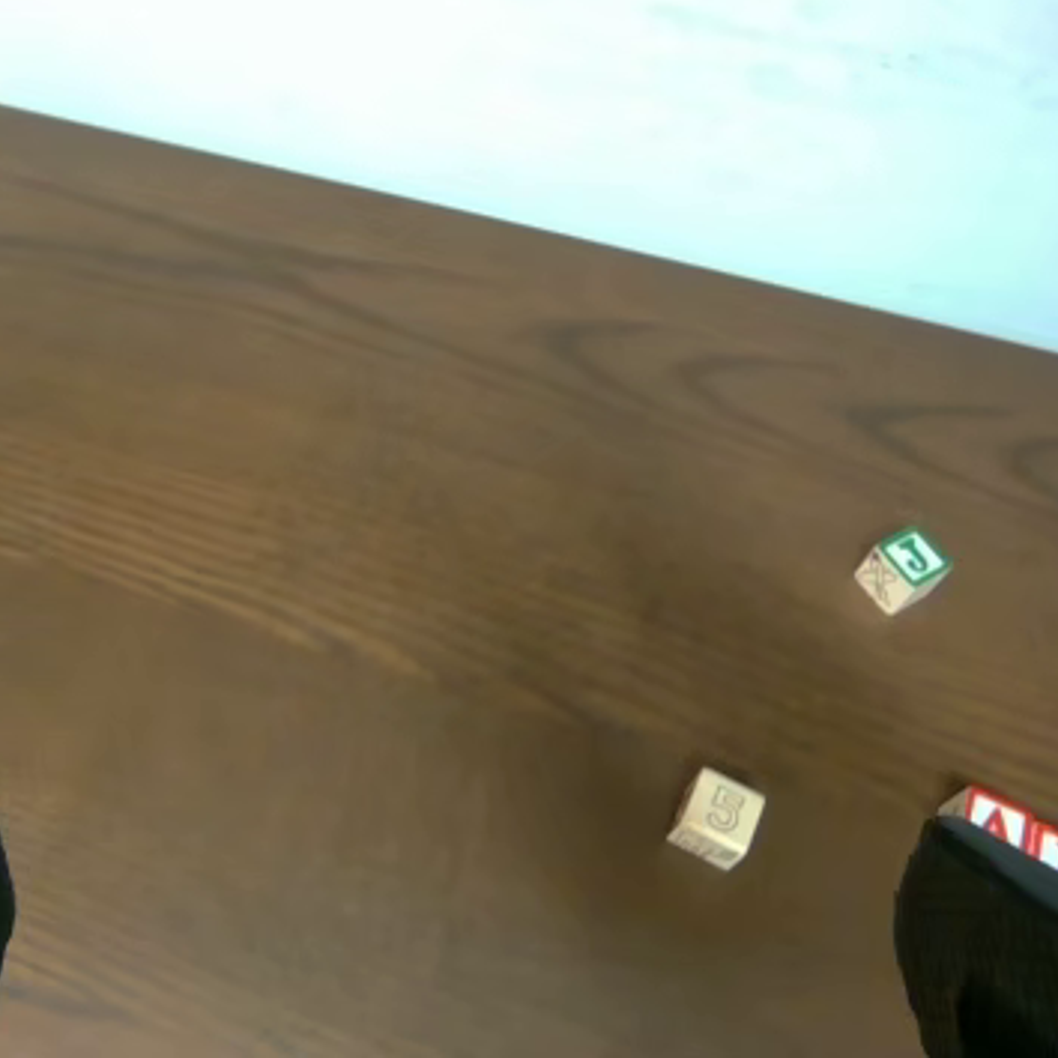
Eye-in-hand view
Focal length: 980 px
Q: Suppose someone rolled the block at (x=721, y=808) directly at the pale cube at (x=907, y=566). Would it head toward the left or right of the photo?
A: right
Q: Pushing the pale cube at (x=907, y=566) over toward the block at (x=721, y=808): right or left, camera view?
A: left
